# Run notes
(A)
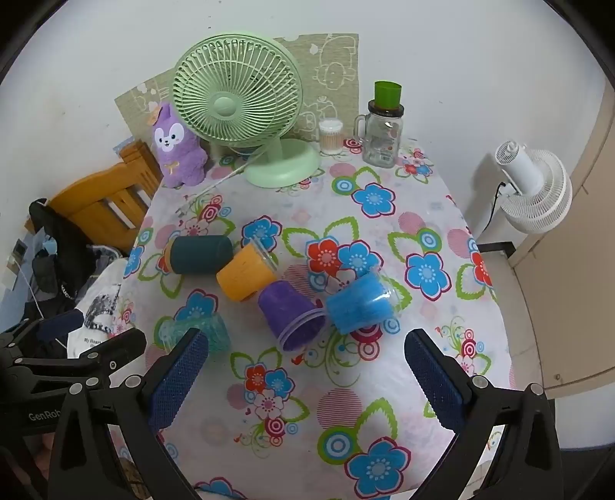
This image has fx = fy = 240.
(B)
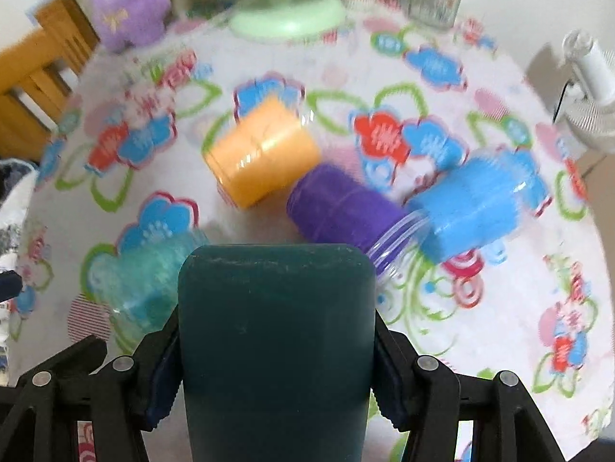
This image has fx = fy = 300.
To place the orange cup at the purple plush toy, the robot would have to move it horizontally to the left in the image.
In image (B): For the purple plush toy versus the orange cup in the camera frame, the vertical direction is up.
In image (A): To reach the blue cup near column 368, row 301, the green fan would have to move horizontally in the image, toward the right.
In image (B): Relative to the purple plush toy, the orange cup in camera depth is closer.
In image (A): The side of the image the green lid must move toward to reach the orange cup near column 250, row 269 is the left.
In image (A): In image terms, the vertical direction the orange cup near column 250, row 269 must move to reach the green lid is up.
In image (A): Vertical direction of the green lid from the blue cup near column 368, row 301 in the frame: up
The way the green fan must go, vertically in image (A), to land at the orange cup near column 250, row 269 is down.
